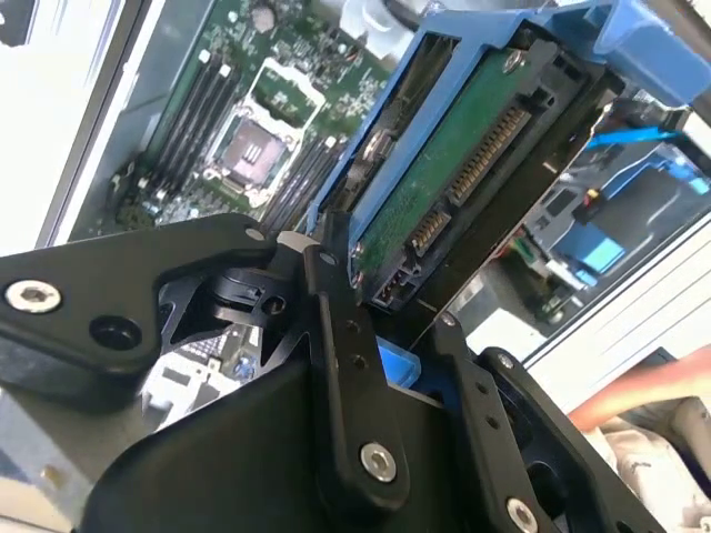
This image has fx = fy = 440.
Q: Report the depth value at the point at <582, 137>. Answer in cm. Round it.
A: Its depth is about 9 cm.
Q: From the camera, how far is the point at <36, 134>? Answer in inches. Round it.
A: I'd estimate 18 in.
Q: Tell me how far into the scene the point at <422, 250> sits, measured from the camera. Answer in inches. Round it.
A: I'd estimate 4 in.
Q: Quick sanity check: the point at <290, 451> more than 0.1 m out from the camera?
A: nope
